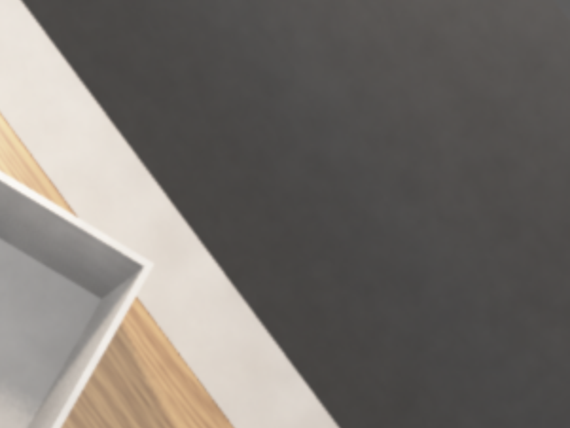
[request] Camera distance of the spot at [351, 171]?
Options: 3 feet | 8 feet | 5 feet
[reply] 5 feet
[request] Camera distance of the spot at [548, 385]?
Options: 15 feet | 9 feet | 3 feet | 5 feet
[reply] 5 feet
[request] Camera distance of the spot at [6, 317]?
Options: 10 feet | 5 feet
[reply] 5 feet
[request] Camera distance of the spot at [52, 421]?
Options: 8 feet | 4 feet
[reply] 4 feet
